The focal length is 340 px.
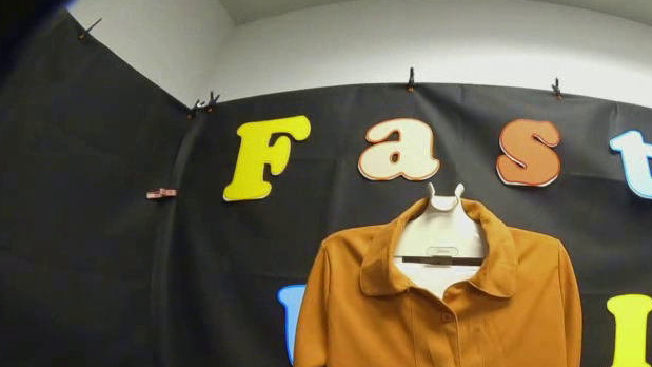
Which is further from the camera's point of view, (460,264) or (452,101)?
(452,101)

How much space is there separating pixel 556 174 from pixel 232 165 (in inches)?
44.18

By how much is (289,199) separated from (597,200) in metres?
0.979

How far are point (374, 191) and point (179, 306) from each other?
0.837m

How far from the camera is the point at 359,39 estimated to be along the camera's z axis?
148.9 centimetres

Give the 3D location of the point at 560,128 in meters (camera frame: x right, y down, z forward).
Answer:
(0.733, -0.253, 0.941)

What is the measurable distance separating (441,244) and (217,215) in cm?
92.7

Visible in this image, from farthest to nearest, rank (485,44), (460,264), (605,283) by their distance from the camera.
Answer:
(485,44) → (605,283) → (460,264)

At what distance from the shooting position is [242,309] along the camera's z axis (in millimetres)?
1040

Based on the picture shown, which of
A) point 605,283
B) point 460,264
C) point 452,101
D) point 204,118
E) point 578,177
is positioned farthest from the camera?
point 204,118

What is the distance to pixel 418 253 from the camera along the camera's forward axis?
0.496 meters

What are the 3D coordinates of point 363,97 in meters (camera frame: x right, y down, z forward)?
(0.116, -0.365, 1.256)

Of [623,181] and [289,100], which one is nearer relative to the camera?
[623,181]

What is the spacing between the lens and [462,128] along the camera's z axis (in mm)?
1051

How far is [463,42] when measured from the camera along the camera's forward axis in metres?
1.321

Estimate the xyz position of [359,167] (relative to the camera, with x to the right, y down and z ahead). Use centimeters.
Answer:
(10.5, -5.9, 110.6)

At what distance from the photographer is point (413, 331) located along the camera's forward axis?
1.412ft

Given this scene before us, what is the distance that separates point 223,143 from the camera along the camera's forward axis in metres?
1.369

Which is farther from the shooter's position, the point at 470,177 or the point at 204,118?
the point at 204,118

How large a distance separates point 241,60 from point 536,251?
1718 mm

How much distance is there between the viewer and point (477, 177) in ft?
3.124

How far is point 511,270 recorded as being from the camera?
1.380 feet

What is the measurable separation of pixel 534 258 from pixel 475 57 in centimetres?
114.2
